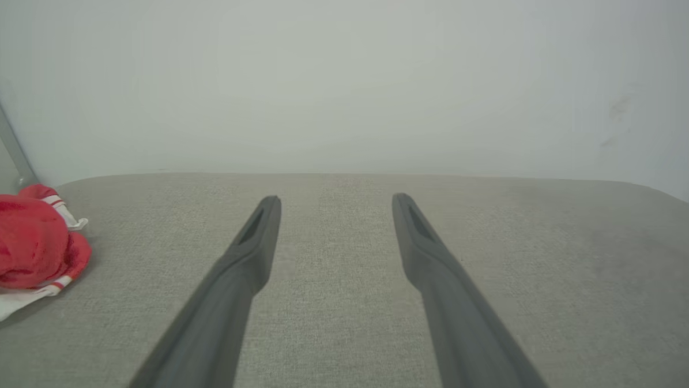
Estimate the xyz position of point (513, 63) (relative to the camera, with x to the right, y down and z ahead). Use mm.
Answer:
(356, -276, 570)

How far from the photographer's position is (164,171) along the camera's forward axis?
25.24 inches

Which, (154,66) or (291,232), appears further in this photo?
(154,66)

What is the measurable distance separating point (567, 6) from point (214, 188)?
741 mm

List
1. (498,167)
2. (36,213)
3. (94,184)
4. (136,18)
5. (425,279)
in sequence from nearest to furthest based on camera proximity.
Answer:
(425,279) → (36,213) → (94,184) → (136,18) → (498,167)

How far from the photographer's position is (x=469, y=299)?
0.064 meters

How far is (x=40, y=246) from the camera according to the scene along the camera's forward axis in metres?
0.218

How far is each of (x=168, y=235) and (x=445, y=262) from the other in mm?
308

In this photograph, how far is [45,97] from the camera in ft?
1.776

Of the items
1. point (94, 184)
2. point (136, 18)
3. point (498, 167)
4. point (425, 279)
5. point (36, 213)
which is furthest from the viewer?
point (498, 167)

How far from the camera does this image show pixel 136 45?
507 millimetres

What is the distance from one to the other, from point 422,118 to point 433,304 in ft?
1.965

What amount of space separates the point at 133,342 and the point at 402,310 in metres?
0.202

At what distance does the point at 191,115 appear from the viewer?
1.906 feet

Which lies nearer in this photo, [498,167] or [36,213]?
[36,213]

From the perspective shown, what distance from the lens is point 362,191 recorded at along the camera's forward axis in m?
0.400

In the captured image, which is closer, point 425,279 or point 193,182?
point 425,279

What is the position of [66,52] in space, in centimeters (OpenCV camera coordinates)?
(-52.8, -26.7, 50.2)

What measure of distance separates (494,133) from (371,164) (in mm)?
301

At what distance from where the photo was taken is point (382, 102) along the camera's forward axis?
0.593 m

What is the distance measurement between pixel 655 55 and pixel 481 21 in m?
0.449

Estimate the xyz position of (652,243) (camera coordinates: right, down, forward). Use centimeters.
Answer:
(39.4, 6.4, 33.7)

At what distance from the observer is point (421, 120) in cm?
61.9
